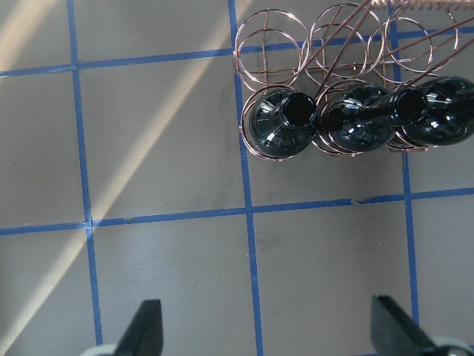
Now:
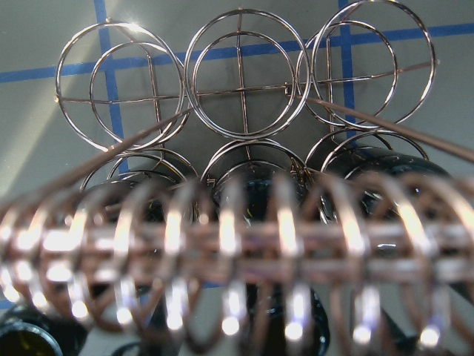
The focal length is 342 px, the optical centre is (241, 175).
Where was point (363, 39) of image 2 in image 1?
[405, 35]
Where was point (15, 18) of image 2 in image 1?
[177, 19]
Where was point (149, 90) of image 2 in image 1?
[261, 66]
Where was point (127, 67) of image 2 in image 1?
[248, 51]
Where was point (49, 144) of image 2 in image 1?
[191, 103]
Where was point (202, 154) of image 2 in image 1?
hidden
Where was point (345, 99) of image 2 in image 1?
[394, 74]
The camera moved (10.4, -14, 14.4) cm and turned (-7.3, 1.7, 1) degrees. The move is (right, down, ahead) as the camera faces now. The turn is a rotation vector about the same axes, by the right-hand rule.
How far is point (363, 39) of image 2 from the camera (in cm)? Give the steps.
Same point in image 1: (405, 35)
Lens distortion: small
With the camera's turn undone = (405, 35) rotated by (7.3, -1.7, -1) degrees = (400, -20)
Disparity in y = -20 - 39 = -59 px
Pixels from centre = -20 - 175 = -195 px
Depth = (focal length * move down - pixels from centre * move ahead) / disparity = (342 * (-14) - (-195) * 14.4) / (-59) = (-4788 - (-2808)) / (-59) = -1980 / (-59) = 33.6 cm
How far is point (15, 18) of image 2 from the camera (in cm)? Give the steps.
Same point in image 1: (177, 19)
Lens distortion: small
With the camera's turn undone = (177, 19) rotated by (7.3, -1.7, -1) degrees = (158, -37)
Disparity in x = 158 - 15 = 143 px
Pixels from centre = 158 - 241 = -83 px
Depth = (focal length * move right - pixels from centre * move ahead) / disparity = (342 * 10.4 - (-83) * 14.4) / 143 = (3556.8 - (-1195.2)) / 143 = 4752 / 143 = 33.2 cm
